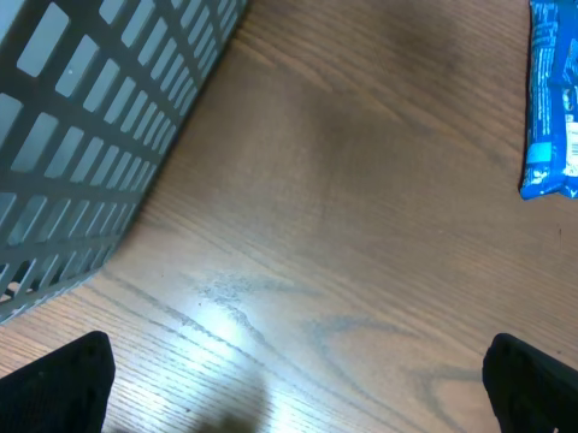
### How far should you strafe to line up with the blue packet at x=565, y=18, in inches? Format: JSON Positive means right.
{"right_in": 9.8}

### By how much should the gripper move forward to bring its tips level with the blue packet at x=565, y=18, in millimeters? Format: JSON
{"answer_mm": 333}

